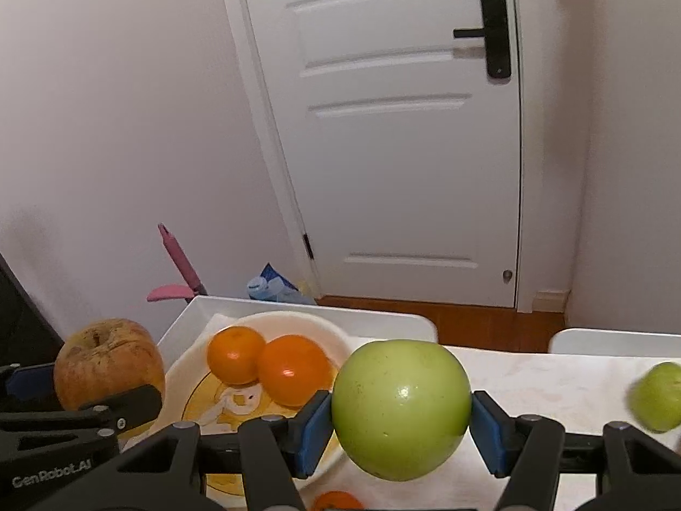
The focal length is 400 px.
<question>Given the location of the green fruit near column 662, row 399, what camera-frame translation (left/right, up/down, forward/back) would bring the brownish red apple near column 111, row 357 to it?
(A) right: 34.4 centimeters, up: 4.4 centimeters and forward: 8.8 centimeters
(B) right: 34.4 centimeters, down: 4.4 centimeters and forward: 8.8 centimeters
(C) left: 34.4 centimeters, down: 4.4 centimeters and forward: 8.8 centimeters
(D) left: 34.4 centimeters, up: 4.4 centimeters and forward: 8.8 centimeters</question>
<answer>(B)</answer>
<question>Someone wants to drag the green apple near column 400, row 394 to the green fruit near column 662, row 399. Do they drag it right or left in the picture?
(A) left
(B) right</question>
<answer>(B)</answer>
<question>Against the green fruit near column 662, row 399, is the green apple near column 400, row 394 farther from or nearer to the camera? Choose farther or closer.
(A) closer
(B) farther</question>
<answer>(A)</answer>
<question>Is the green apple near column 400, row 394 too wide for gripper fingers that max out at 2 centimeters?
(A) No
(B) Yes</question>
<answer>(B)</answer>
